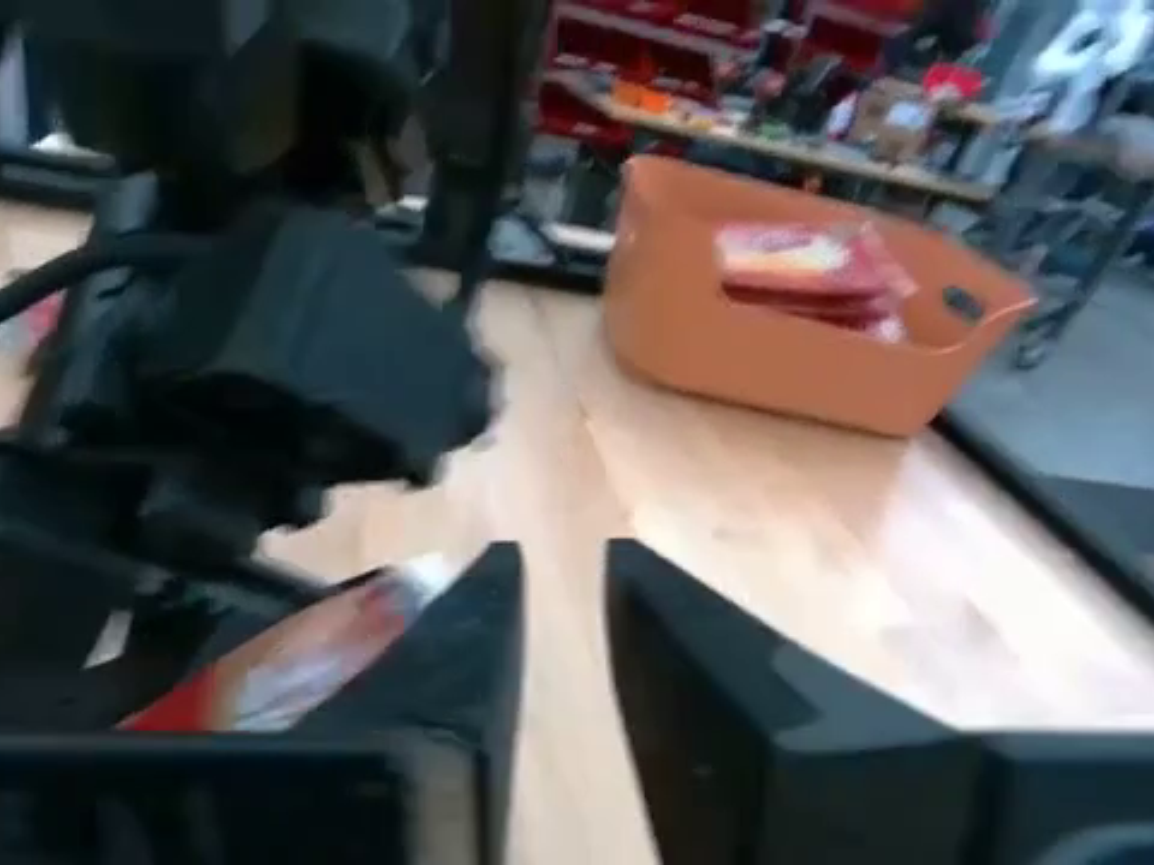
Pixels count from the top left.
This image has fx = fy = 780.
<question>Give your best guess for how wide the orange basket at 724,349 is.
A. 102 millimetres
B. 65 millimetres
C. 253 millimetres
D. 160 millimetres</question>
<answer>C. 253 millimetres</answer>
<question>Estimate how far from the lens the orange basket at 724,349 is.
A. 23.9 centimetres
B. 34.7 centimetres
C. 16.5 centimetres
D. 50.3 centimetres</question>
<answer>D. 50.3 centimetres</answer>
